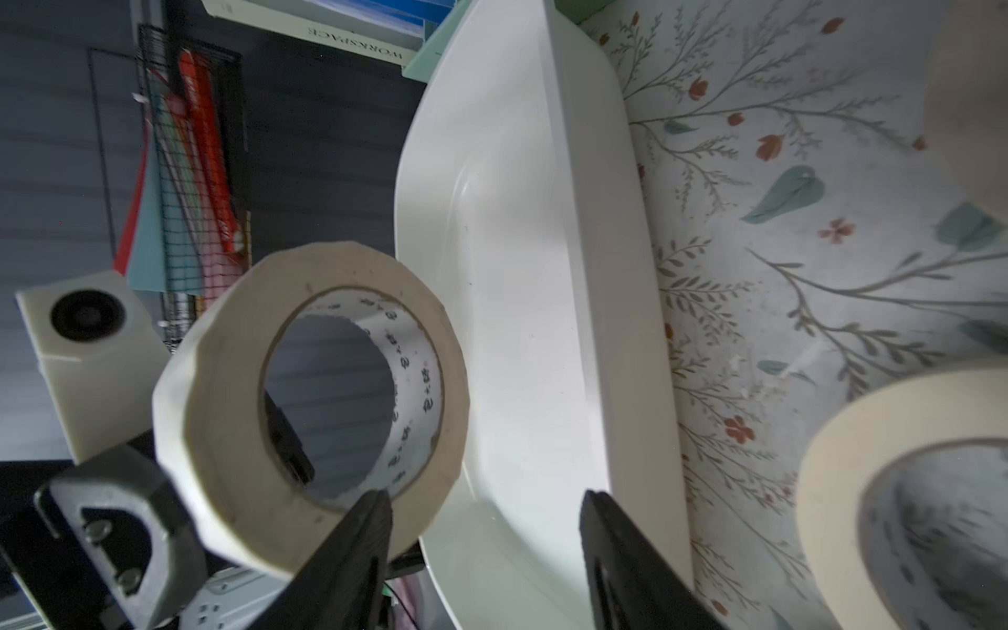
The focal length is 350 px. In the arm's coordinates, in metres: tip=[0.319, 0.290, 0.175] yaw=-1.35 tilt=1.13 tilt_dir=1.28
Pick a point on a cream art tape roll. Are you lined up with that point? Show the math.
Cream art tape roll: pixel (264, 526)
Going straight down, the gripper lands at: (786, 422)
Offset right in the picture ~ -0.040 m
Offset up in the picture ~ -0.009 m
Picture right, in the arm's axes = (cos(yaw), sin(yaw)) = (cos(-1.35), sin(-1.35)) = (0.219, -0.976)
Picture up, in the arm's axes = (-sin(yaw), cos(yaw)) = (0.976, 0.219)
Move = offset right * picture right + offset up * picture up = -0.040 * (0.219, -0.976) + (-0.009) * (0.976, 0.219) = (-0.018, 0.037) m
Target = tip + move = (0.319, 0.290) + (-0.018, 0.037) = (0.301, 0.327) m
Length of the move = sqrt((-0.018)**2 + 0.037**2) = 0.041 m
Lined up (within 0.02 m)? 0.041 >= 0.02, so no
